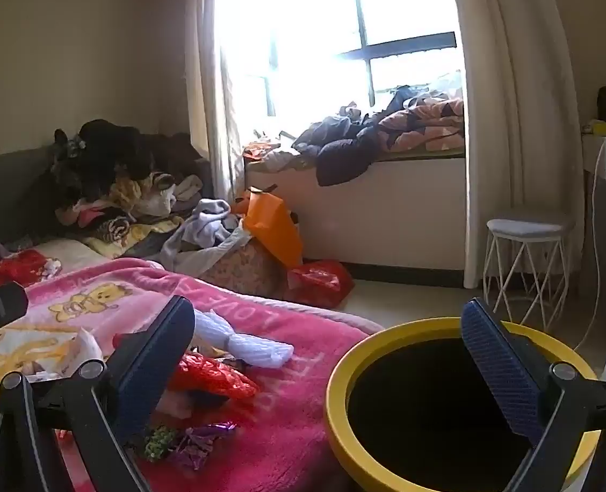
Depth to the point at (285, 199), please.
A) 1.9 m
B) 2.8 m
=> A
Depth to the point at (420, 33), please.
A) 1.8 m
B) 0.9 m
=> A
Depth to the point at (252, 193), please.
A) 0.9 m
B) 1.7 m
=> B
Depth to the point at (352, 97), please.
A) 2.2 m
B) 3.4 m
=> A
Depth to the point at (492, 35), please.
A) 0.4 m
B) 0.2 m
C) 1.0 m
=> C
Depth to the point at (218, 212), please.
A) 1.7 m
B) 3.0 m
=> A
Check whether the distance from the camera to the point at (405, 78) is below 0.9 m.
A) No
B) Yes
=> A
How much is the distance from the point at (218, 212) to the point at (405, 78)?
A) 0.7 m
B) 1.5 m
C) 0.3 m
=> B
